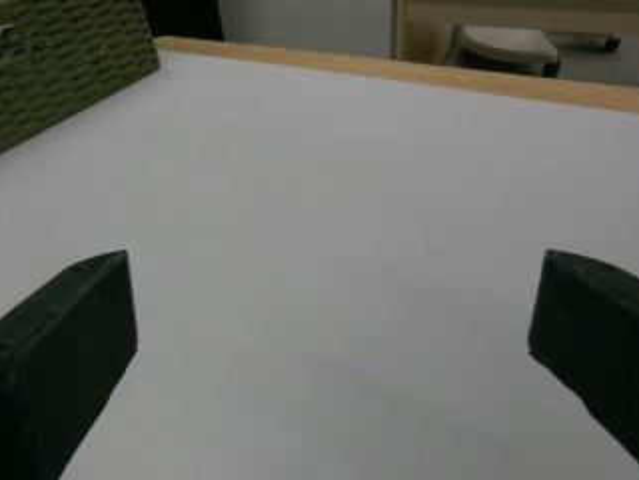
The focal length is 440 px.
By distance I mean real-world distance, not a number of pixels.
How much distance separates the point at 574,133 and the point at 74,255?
0.385 meters

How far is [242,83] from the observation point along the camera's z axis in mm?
482

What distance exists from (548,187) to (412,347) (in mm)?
162

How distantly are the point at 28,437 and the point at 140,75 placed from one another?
1.796 feet

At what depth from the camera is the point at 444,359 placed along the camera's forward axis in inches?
8.52

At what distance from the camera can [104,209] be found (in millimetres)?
332

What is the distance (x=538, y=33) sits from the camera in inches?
67.44

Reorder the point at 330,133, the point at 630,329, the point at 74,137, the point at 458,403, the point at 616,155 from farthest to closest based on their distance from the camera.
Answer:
1. the point at 74,137
2. the point at 330,133
3. the point at 616,155
4. the point at 458,403
5. the point at 630,329

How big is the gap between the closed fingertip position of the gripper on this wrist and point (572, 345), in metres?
0.055

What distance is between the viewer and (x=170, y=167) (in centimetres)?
36.6

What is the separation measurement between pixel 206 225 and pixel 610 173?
28.2cm

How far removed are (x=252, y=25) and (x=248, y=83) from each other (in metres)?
1.316

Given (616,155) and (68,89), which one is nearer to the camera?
(616,155)

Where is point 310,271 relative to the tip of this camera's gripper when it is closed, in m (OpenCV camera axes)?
(-0.008, 0.012, 0.154)

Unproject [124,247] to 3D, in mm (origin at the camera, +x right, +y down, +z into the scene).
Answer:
(-137, 5, 297)

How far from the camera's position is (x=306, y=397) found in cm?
20.7

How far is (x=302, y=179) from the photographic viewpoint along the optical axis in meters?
0.336

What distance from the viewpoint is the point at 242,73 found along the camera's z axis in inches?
19.75

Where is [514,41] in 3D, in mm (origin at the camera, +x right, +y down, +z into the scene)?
(742, -761, 1700)

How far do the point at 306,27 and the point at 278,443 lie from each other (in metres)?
1.599

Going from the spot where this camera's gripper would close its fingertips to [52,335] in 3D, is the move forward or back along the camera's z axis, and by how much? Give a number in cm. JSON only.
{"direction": "back", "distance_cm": 5.1}

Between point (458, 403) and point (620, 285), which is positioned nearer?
point (620, 285)

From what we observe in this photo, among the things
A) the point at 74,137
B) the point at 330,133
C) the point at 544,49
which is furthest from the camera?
the point at 544,49

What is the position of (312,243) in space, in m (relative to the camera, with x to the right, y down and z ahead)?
(-0.005, 0.002, 0.284)

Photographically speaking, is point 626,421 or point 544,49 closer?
point 626,421

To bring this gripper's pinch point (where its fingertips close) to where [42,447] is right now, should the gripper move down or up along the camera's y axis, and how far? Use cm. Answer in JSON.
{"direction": "down", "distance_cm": 2.4}

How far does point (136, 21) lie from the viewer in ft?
1.621
